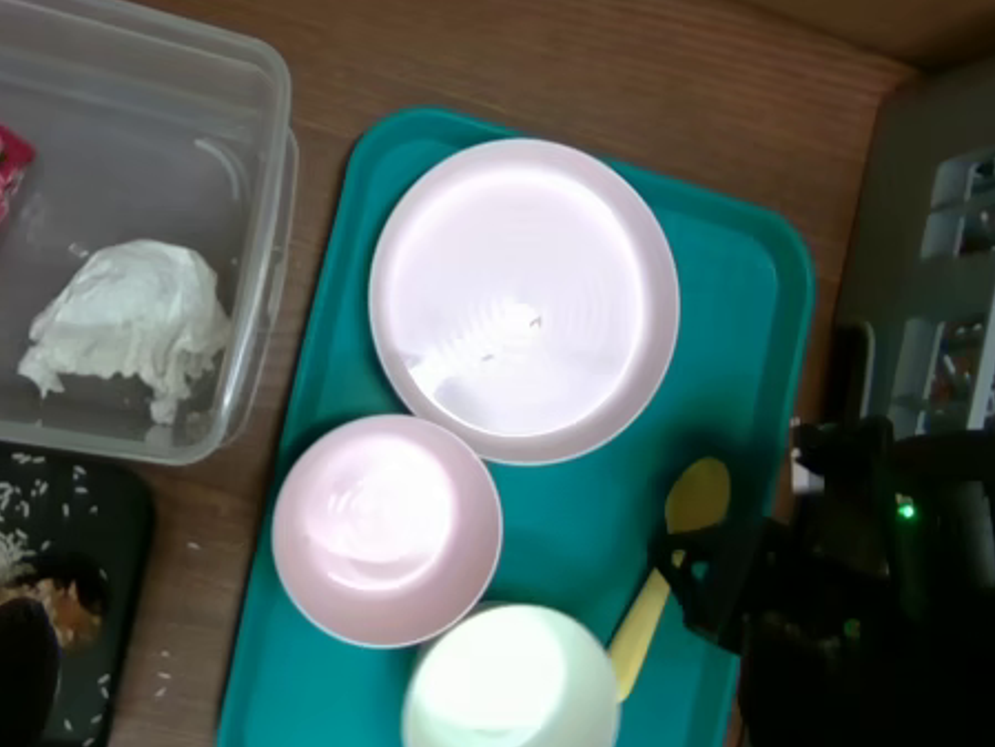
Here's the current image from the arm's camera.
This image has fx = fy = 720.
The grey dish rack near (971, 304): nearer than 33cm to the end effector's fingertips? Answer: No
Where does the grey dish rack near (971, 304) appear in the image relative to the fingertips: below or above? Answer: Above
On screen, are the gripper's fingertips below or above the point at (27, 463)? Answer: Below
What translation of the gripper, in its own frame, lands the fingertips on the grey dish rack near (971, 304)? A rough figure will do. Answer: 31cm right, then 6cm down, then 30cm forward
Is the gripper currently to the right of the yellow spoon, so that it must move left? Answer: No
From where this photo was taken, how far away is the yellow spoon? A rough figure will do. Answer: 45cm
